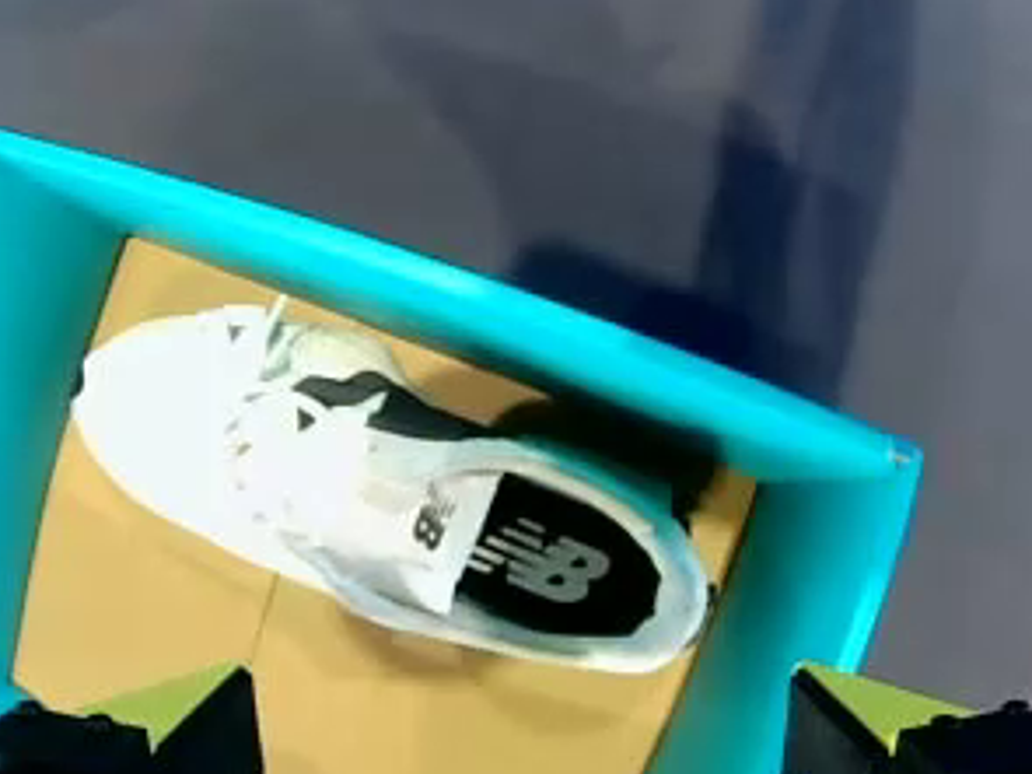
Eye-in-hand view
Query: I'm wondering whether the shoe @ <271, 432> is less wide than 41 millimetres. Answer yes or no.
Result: no
